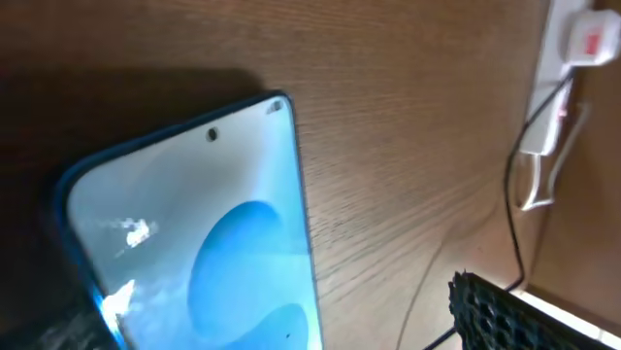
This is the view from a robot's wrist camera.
What direction, left or right, puts the gripper in line with the phone? left
Give the up/down error between the gripper's forward axis and the phone, measured in the wrist camera view. Report lengths in inches. Round it. Use signs: + is up. 1
Work out how far the phone is from the camera's viewpoint. Report lengths in inches. Round it. 3
